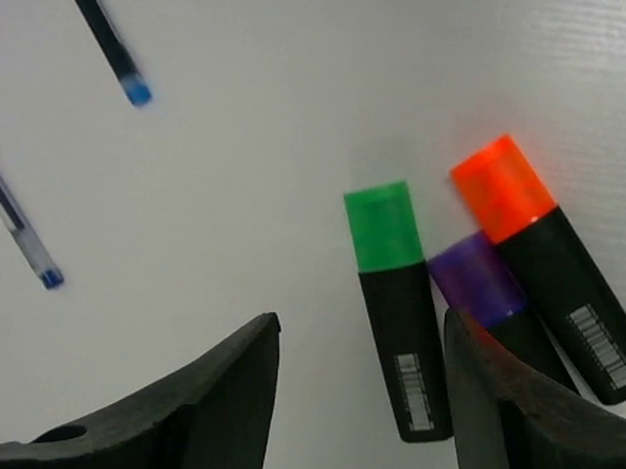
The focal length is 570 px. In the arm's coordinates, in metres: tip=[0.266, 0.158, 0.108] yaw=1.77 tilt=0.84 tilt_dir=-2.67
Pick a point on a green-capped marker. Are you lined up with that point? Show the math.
Green-capped marker: at (380, 210)
Spot straight below the gripper: (423, 287)
Offset right in the picture ≈ -0.015 m
Offset up in the picture ≈ 0.030 m
Picture right, in the arm's axes = (cos(yaw), sin(yaw)) = (cos(1.77), sin(1.77)) = (-0.198, 0.980)
Picture up, in the arm's axes = (-sin(yaw), cos(yaw)) = (-0.980, -0.198)
Move = offset right × picture right + offset up × picture up = -0.015 × (-0.198, 0.980) + 0.030 × (-0.980, -0.198) = (-0.026, -0.021) m
Goal = tip + move = (0.266, 0.158) + (-0.026, -0.021) = (0.240, 0.137) m
Distance to move = √((-0.026)² + (-0.021)²) = 0.033 m
Lined up (within 0.02 m)? 0.033 ≥ 0.02, so no
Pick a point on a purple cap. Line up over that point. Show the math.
Purple cap: at (475, 282)
Spot straight below the gripper: (423, 287)
Offset right in the picture ≈ 0.021 m
Offset up in the picture ≈ 0.003 m
Picture right, in the arm's axes = (cos(yaw), sin(yaw)) = (cos(1.77), sin(1.77)) = (-0.198, 0.980)
Picture up, in the arm's axes = (-sin(yaw), cos(yaw)) = (-0.980, -0.198)
Move = offset right × picture right + offset up × picture up = 0.021 × (-0.198, 0.980) + 0.003 × (-0.980, -0.198) = (-0.007, 0.020) m
Goal = tip + move = (0.266, 0.158) + (-0.007, 0.020) = (0.259, 0.178) m
Distance to move = √((-0.007)² + 0.020²) = 0.021 m
Already lined up (within 0.02 m)? 0.021 ≥ 0.02, so no
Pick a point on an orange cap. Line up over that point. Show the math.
Orange cap: at (504, 194)
Spot straight below the gripper: (423, 287)
Offset right in the picture ≈ 0.031 m
Offset up in the picture ≈ 0.034 m
Picture right, in the arm's axes = (cos(yaw), sin(yaw)) = (cos(1.77), sin(1.77)) = (-0.198, 0.980)
Picture up, in the arm's axes = (-sin(yaw), cos(yaw)) = (-0.980, -0.198)
Move = offset right × picture right + offset up × picture up = 0.031 × (-0.198, 0.980) + 0.034 × (-0.980, -0.198) = (-0.039, 0.024) m
Goal = tip + move = (0.266, 0.158) + (-0.039, 0.024) = (0.227, 0.182) m
Distance to move = √((-0.039)² + 0.024²) = 0.046 m
Already lined up (within 0.02 m)? 0.046 ≥ 0.02, so no
